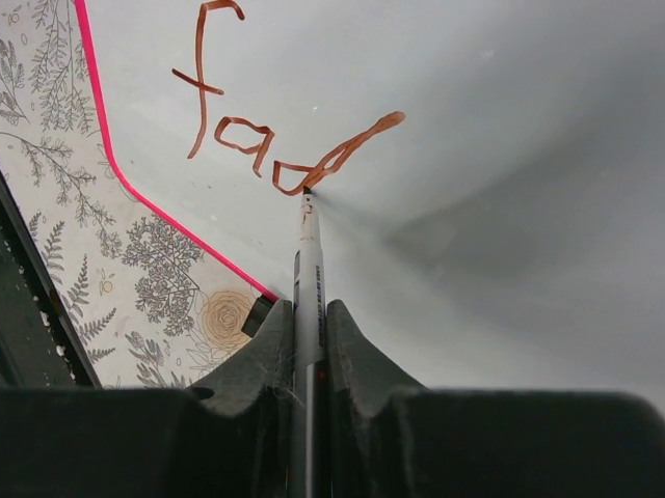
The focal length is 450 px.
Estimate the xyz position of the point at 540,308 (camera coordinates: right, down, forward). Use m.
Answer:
(0.090, 0.026, 0.197)

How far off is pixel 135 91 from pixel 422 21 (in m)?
0.138

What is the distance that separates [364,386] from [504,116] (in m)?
0.115

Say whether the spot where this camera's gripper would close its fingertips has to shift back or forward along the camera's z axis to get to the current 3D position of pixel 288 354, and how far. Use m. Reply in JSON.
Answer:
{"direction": "back", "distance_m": 0.051}

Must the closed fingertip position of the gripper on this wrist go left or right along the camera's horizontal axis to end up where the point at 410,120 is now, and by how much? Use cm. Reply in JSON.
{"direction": "right", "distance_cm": 3.5}

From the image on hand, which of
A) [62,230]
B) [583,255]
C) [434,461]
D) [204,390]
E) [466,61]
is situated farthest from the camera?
[62,230]

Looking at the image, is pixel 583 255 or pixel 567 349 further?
pixel 567 349

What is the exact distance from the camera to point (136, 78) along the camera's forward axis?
19.8 cm

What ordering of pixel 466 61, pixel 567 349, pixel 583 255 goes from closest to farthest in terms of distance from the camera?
pixel 466 61 → pixel 583 255 → pixel 567 349

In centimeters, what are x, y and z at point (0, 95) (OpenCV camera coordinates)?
(-23.7, -11.0, 30.9)

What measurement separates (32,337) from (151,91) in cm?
22.1

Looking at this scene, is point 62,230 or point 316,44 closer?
point 316,44

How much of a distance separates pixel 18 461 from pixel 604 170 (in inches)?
6.67

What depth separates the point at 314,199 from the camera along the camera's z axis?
188mm

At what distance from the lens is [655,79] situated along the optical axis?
0.127 metres

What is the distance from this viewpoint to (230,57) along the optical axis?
162mm

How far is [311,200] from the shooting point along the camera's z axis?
186mm

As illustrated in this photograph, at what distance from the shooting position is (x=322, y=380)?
0.328 ft

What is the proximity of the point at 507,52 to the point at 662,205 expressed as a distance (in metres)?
0.071

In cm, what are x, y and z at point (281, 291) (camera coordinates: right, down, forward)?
(-2.9, 2.4, 25.0)

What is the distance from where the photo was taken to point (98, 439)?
1.21 inches

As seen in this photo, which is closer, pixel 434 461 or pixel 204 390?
pixel 434 461

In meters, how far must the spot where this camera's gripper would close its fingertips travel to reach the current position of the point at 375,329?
0.106

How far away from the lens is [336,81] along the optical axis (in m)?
0.151

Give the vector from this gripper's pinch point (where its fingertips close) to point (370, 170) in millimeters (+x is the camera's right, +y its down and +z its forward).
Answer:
(22, -51, 29)

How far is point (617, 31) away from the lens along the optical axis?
0.124 meters

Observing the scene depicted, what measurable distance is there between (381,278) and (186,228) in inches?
4.79
